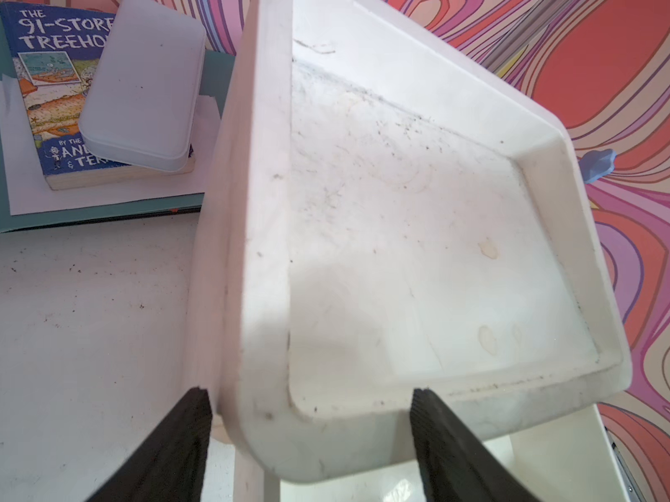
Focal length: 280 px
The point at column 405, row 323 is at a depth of 14 cm.
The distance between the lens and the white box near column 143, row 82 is 27 cm.
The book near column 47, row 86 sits 25 cm from the camera.
